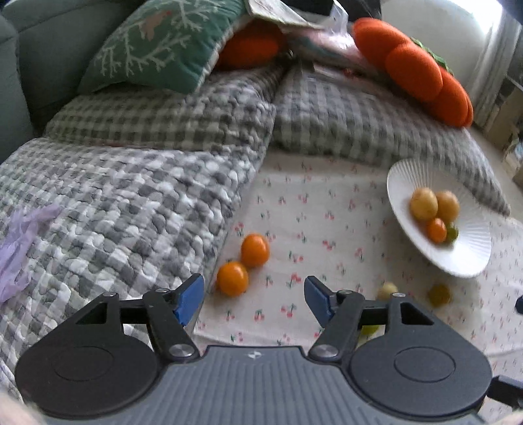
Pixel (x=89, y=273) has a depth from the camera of 18.5 cm.
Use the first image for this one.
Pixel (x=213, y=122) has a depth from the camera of 33.9 cm.
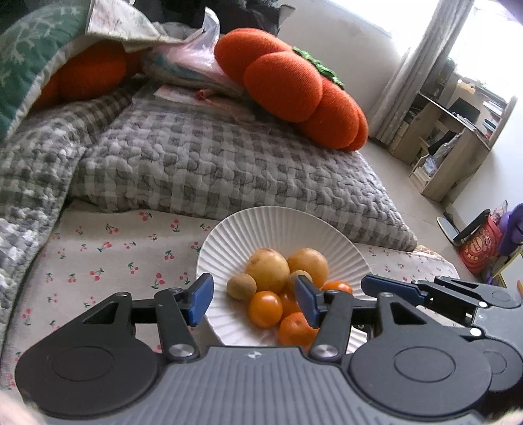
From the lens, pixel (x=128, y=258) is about 24.4 cm away.
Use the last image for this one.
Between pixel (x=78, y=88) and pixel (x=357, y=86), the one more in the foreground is pixel (x=78, y=88).
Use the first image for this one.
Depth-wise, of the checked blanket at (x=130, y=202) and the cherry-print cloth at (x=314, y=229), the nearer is the checked blanket.
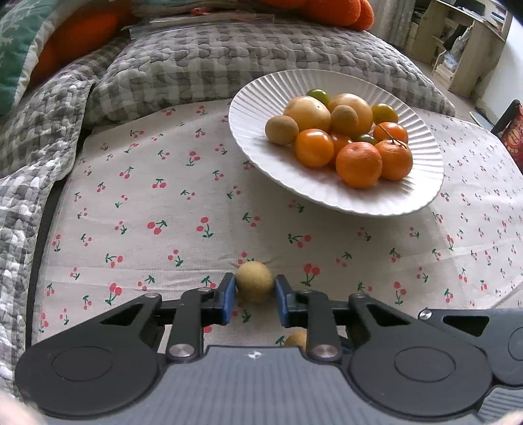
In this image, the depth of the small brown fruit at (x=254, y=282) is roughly 14.3 cm.
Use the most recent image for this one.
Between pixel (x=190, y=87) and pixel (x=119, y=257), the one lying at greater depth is pixel (x=190, y=87).
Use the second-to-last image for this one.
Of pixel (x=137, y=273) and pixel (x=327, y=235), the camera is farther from pixel (x=327, y=235).
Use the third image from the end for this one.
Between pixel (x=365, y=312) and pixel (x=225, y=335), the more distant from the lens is pixel (x=225, y=335).
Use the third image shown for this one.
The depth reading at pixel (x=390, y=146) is 17.0 cm.
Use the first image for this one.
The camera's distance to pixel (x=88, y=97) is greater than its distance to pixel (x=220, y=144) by 7.9 cm.
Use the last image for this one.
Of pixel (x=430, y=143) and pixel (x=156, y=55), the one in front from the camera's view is pixel (x=430, y=143).
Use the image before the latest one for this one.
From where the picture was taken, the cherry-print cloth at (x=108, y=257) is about 23.5 cm away.
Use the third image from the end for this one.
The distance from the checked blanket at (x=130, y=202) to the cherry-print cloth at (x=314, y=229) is 21.9 cm.
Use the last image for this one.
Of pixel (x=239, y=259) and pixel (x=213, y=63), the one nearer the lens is pixel (x=239, y=259).
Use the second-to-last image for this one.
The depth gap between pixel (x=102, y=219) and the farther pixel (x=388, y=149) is 179.4 cm.
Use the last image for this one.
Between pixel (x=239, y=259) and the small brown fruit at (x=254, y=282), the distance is 3.8 cm.
